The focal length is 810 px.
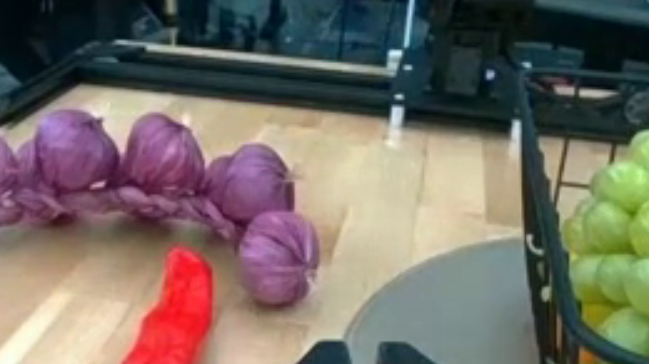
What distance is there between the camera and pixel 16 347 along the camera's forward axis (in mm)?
414

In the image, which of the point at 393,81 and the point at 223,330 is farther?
the point at 393,81

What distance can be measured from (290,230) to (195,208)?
6.4 cm

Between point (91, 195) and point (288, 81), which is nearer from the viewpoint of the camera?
point (91, 195)

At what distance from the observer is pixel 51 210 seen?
1.550 feet

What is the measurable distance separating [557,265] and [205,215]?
0.233 metres

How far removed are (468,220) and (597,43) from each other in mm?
580

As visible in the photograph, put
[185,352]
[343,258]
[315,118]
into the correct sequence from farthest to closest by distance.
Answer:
[315,118] > [343,258] > [185,352]

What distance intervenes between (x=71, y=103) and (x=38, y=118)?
5.1cm

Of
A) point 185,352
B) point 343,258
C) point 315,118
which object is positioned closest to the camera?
point 185,352

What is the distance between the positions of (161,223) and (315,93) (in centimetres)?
29.8

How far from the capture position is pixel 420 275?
516mm

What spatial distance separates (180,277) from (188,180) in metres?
0.067

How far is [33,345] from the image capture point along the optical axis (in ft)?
1.373

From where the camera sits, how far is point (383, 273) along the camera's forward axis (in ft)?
1.689

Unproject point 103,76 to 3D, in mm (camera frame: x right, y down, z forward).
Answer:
(-236, -112, 861)

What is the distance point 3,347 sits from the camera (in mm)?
413

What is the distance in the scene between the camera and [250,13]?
2602 millimetres

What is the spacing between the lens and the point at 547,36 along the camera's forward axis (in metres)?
1.132

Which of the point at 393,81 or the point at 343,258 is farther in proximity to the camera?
the point at 393,81

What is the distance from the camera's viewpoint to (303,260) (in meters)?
0.425

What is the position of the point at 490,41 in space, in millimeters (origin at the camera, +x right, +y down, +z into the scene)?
(145, -123, 728)

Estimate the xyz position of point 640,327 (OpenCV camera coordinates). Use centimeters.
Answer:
(12.1, 5.6, 31.1)
